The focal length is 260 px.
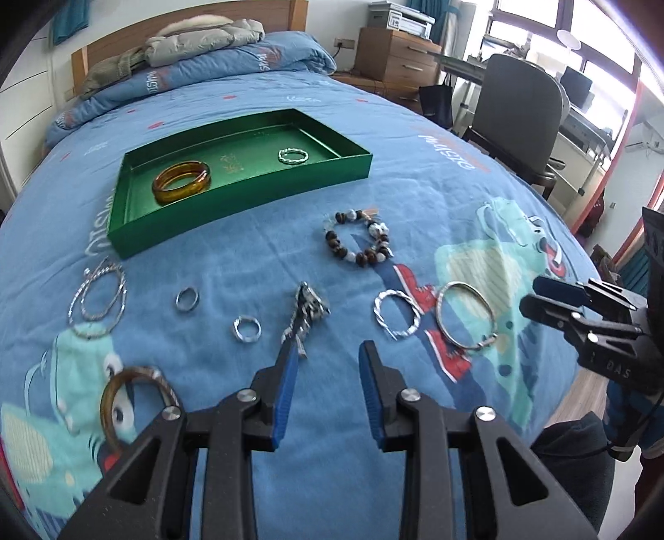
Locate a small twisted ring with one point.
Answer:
[293, 156]

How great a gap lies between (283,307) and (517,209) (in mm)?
386

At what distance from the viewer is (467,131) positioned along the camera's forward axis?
36.35 inches

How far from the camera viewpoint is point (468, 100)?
1341 mm

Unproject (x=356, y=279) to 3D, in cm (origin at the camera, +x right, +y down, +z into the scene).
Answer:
(2.2, -0.1, 20.4)

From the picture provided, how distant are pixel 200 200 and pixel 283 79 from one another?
35.96 inches

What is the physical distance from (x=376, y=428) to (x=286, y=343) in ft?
0.185

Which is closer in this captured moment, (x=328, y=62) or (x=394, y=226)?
(x=394, y=226)

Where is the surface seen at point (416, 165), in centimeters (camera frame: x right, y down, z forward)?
(13.6, -17.8, 35.0)

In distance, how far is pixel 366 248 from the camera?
8.79 inches

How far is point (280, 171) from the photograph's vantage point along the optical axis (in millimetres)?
227

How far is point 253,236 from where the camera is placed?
8.58 inches

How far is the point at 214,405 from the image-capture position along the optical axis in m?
0.141

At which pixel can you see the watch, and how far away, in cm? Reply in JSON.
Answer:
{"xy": [306, 312], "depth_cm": 17.8}

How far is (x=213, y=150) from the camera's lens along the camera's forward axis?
0.315 meters

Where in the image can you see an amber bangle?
(181, 187)

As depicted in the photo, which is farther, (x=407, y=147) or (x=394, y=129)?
(x=394, y=129)

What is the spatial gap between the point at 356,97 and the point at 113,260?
759mm

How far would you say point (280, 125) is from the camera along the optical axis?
383 mm
